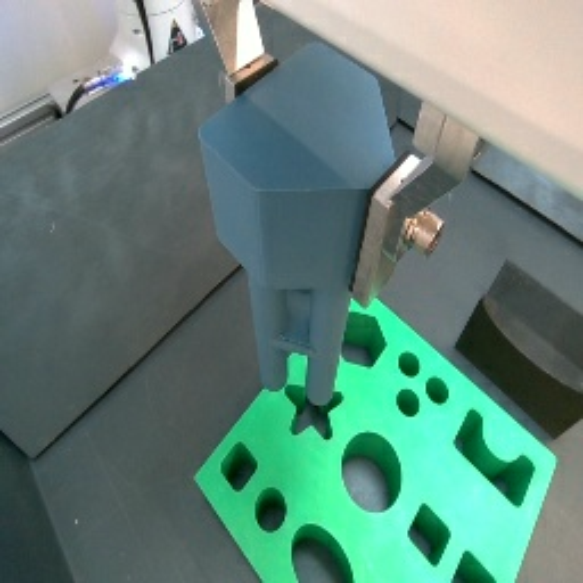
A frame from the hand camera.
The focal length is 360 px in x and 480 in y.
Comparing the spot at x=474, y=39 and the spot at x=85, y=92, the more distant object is the spot at x=85, y=92.
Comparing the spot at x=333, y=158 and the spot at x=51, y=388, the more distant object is the spot at x=51, y=388.
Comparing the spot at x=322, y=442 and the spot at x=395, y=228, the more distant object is the spot at x=322, y=442.
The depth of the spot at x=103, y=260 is 39.4 cm.
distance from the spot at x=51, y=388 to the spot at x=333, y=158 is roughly 37.7 cm
